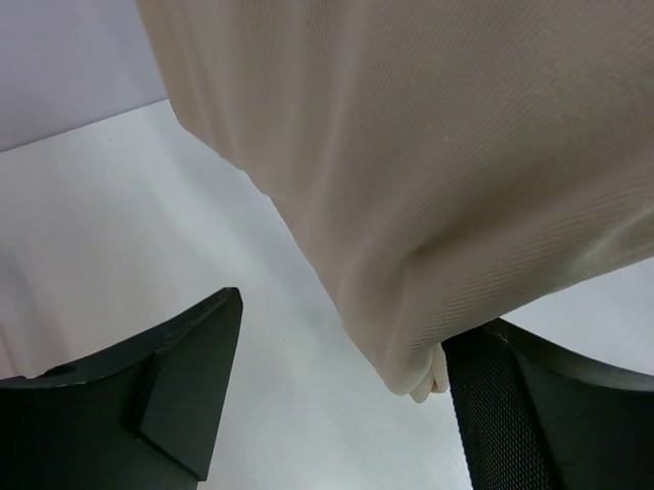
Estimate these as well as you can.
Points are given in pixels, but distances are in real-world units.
1. What's the straight distance from the spot at column 149, row 450 over to the spot at column 279, row 335?
About 0.322m.
2. In this image, is the spot at column 323, row 341 over 0.2m away from the camera? Return a boolean.
True
3. The spot at column 279, row 335 is it farther from camera than the spot at column 541, row 391? Return a boolean.
True
4. The spot at column 48, row 209 is how far from the camera?
About 0.444m.
5. Could you tell me how far apart the spot at column 232, row 327 and the spot at column 75, row 112 really are?
About 0.492m.
6. What is the distance between the camera and the spot at column 75, row 112?
About 0.492m.
7. Which sits in front relative to the camera, the spot at column 232, row 327 or the spot at column 149, row 450?
The spot at column 149, row 450.
